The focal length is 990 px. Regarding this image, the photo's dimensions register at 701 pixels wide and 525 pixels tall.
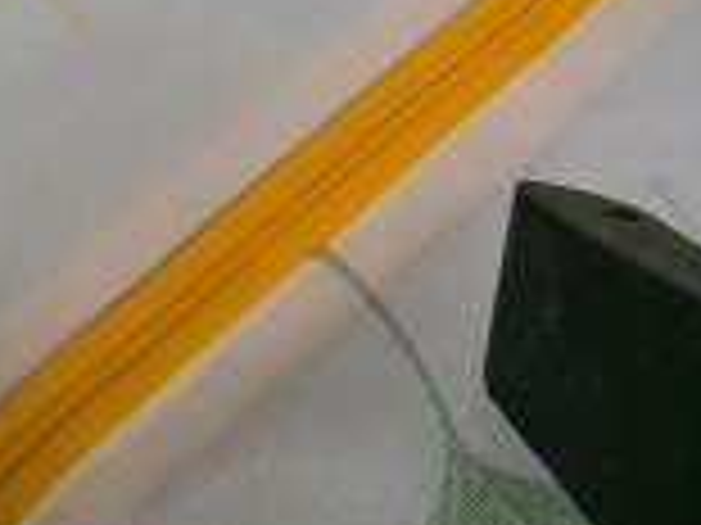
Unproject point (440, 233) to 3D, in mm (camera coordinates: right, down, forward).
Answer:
(11, -4, 135)

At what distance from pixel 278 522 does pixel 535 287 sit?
0.041m

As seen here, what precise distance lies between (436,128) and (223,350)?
0.144ft

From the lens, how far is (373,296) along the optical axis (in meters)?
0.130

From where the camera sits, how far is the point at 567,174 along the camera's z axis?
0.142 m

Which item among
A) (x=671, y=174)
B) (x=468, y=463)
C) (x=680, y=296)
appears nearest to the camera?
(x=680, y=296)

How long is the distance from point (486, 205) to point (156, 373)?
49 mm

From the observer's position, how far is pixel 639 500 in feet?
0.287

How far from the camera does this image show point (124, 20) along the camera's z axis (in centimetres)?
14.4

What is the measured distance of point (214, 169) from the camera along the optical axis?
13.5 cm

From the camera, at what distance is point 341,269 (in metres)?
0.131

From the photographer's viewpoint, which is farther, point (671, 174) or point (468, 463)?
point (671, 174)

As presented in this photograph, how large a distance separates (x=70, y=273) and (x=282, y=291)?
2.8 cm

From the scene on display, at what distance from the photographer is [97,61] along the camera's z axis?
0.462ft

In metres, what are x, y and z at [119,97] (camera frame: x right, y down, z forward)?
(-0.033, -0.024, 0.139)

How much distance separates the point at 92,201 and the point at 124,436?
0.110 feet

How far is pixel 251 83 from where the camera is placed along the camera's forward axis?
14.2 cm

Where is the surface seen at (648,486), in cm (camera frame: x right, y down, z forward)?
(2.3, 1.8, 8.6)

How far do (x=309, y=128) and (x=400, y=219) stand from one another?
0.018 metres

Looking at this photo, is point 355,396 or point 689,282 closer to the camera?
point 689,282

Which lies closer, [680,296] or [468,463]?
[680,296]

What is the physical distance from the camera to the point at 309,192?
0.136 m

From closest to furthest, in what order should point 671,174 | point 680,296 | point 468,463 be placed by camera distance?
point 680,296
point 468,463
point 671,174
